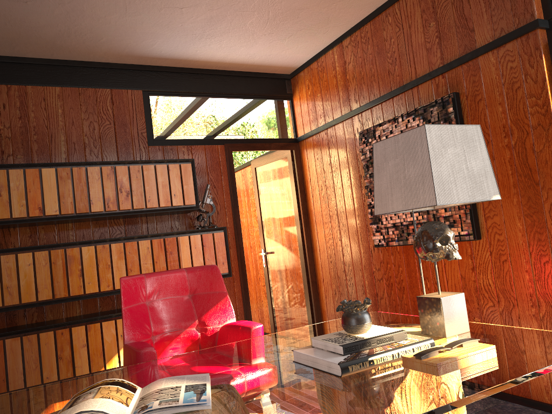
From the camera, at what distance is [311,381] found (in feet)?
4.46

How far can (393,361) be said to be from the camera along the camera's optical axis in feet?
4.74

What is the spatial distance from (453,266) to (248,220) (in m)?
2.99

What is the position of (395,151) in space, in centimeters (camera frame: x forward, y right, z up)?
(171, 43, 20)

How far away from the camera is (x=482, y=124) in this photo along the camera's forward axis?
270 cm

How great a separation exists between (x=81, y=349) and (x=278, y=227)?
217 centimetres

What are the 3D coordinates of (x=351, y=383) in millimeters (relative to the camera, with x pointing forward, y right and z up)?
(1296, 204, -478)

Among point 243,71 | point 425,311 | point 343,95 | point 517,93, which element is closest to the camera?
point 425,311

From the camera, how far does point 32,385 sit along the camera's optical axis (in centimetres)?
296

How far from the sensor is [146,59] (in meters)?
3.75

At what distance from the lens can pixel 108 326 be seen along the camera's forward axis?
3207mm

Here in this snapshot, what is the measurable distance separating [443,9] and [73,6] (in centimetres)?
222

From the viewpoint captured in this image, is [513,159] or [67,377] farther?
[67,377]

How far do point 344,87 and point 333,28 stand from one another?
451 millimetres

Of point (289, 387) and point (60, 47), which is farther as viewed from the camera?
point (60, 47)

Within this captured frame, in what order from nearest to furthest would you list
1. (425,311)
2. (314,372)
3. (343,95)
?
(314,372) < (425,311) < (343,95)

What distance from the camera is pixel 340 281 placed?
403 centimetres

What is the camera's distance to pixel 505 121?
8.42 ft

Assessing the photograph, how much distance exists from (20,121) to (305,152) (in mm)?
2302

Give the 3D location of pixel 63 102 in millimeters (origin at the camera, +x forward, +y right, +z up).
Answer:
(3551, -1576, 775)

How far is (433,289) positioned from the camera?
3.12 meters

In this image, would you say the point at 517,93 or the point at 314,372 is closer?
the point at 314,372

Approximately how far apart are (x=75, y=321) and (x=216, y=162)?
1667mm
